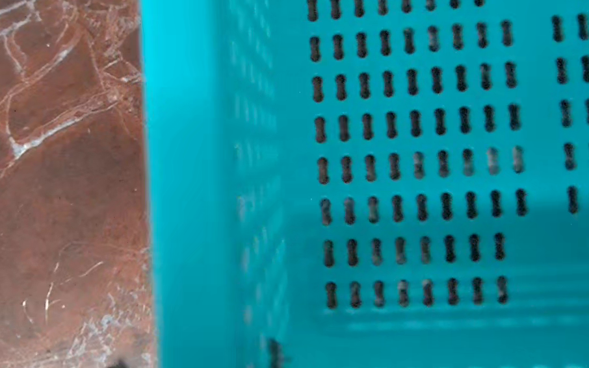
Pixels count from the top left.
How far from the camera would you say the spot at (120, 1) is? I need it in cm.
16.7 cm.

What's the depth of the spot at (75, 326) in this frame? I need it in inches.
Somewhere near 6.8 in.

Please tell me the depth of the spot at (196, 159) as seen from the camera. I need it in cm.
It's 7.0 cm away.

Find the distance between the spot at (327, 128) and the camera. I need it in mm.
170 mm or so.

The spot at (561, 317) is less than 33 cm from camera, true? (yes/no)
yes

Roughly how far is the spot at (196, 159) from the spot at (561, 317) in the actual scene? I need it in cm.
About 15.9 cm.

